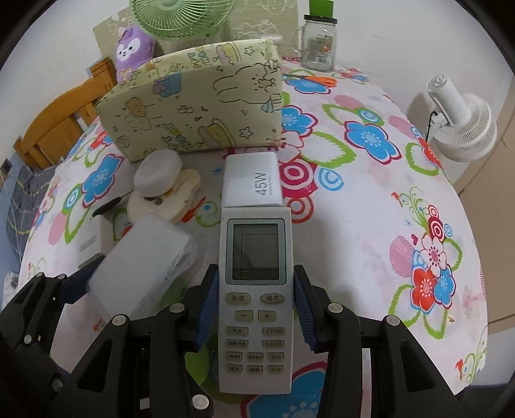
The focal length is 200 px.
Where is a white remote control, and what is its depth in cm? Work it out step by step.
Position in the image: (256, 243)
Endpoints: (219, 272), (293, 273)
Apparent size = √((293 − 219)² + (273 − 272)²) = 74 px
Physical size ≈ 4.2 cm
Depth = focal length × physical size ÷ apparent size = 200 × 4.2 ÷ 74 = 11.4 cm
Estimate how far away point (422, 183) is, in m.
0.170
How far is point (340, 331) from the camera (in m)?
0.060
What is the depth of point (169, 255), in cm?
12.0
